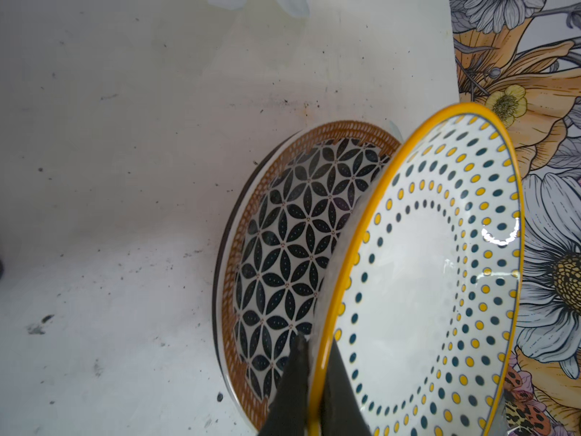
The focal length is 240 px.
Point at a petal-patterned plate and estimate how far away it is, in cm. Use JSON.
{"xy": [279, 209], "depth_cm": 15.7}
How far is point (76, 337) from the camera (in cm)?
11.6
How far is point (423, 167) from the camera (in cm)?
14.5
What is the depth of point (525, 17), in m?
0.358
